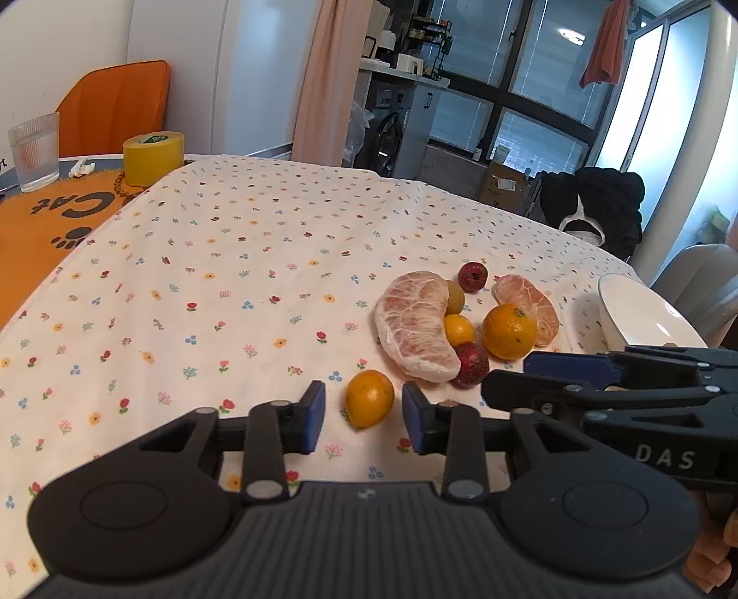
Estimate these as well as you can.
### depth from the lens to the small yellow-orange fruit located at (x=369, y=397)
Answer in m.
0.154 m

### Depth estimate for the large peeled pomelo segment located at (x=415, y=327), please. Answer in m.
0.197 m

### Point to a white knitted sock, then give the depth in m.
not in view

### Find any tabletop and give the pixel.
(x=231, y=258)

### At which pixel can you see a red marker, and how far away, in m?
not visible

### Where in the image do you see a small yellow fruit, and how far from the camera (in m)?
(x=458, y=329), 0.204 m

